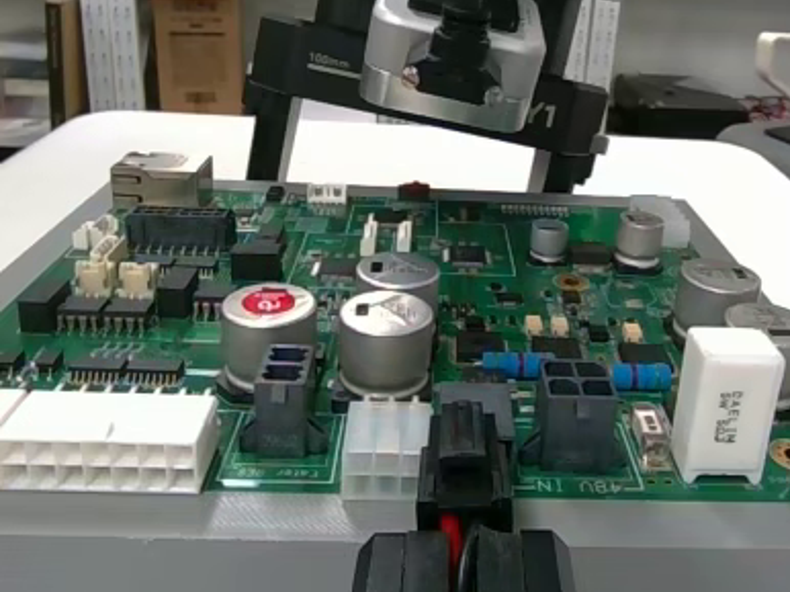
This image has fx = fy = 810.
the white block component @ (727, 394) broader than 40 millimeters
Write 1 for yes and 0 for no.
0
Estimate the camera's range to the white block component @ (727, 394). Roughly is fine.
approximately 0.13 meters
